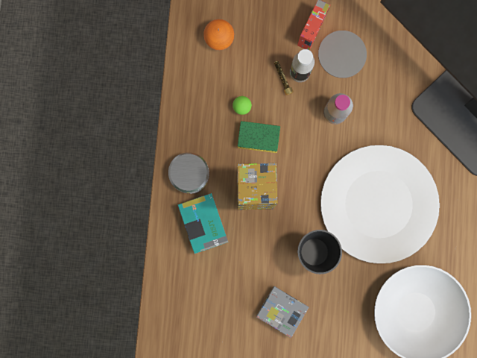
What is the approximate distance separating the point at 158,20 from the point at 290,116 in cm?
114.6

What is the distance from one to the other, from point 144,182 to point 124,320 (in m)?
0.47

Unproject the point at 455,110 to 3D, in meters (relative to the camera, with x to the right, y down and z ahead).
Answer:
(0.465, -0.148, 1.604)

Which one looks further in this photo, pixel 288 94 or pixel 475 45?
pixel 288 94

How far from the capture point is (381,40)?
162.9 centimetres

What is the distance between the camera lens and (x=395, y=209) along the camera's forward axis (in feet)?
5.21

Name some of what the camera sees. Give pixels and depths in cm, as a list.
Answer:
- sponge [258, 136]: 158.1 cm
- bottle [302, 66]: 151.1 cm

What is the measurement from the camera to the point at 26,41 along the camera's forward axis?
2596mm

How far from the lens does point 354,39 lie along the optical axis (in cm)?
162.5

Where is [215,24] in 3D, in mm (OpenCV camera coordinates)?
(-48, -326, 1573)

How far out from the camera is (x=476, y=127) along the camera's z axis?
5.251 feet

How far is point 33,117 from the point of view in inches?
101.13

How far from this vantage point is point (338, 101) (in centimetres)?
149.9

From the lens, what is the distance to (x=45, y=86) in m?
2.58

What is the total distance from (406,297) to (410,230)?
0.458ft

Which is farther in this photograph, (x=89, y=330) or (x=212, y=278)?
(x=89, y=330)

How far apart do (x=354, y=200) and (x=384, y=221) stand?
0.08m

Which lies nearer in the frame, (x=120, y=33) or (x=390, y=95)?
(x=390, y=95)
